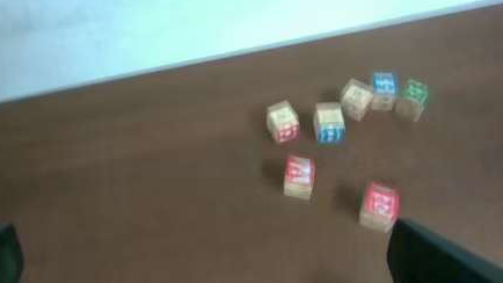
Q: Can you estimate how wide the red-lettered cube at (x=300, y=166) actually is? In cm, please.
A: About 3.2 centimeters, judging by the image.
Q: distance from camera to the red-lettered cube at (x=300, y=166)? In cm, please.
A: Its depth is about 42.8 centimeters.
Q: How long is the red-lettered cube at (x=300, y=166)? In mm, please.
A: 45 millimeters end to end.
